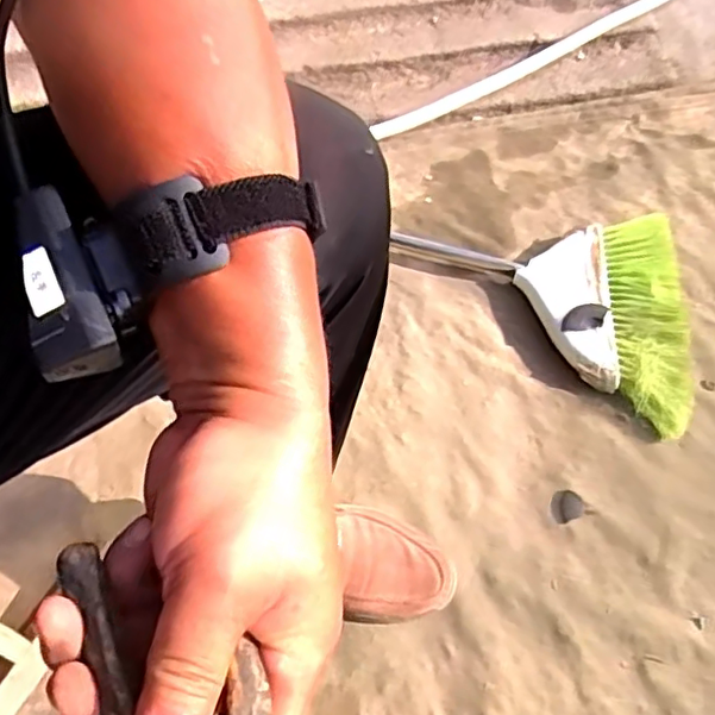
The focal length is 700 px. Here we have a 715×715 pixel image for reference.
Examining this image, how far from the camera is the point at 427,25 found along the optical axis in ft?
3.495

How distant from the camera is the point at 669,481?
72.8 cm

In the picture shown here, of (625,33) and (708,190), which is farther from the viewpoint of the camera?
(625,33)

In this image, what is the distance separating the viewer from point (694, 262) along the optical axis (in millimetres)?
869

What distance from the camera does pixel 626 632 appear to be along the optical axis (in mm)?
651

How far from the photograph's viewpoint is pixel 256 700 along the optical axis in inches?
8.97

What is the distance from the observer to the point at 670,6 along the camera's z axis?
1.029 metres

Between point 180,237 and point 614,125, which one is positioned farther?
point 614,125

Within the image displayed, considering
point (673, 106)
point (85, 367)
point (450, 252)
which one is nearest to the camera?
point (85, 367)

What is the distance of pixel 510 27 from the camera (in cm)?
104.3

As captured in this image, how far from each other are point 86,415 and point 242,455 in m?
0.154

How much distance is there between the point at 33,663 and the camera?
2.086ft

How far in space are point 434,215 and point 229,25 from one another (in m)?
0.708

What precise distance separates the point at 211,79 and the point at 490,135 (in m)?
0.829

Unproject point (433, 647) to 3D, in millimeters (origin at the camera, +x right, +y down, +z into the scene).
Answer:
(70, 267, 657)

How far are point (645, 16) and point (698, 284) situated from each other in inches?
18.15

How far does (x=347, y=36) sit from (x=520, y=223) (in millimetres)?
430

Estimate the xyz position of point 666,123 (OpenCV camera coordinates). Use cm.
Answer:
(44.1, -33.5, 98.4)

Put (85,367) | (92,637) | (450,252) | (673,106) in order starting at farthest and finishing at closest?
(673,106)
(450,252)
(85,367)
(92,637)

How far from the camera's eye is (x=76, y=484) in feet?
2.520

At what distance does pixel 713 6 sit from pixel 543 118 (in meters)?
0.311

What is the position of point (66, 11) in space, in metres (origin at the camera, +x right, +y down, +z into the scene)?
(-0.106, -0.126, 0.254)

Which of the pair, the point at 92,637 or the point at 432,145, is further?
the point at 432,145
